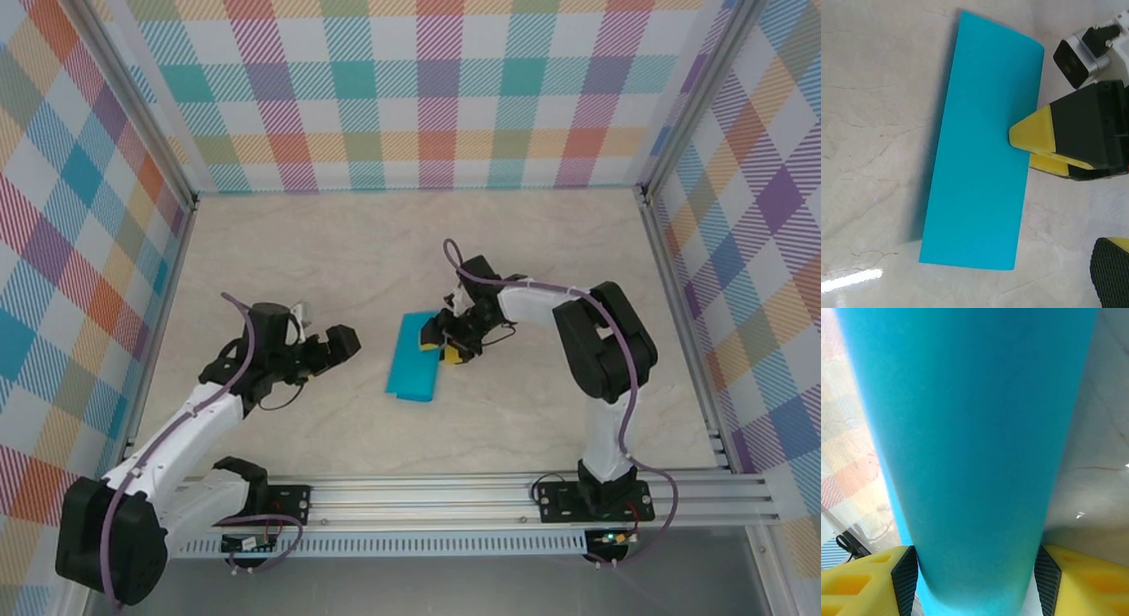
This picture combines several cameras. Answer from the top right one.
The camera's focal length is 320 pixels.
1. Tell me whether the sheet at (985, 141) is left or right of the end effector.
right
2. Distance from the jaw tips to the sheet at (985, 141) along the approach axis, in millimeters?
158 millimeters
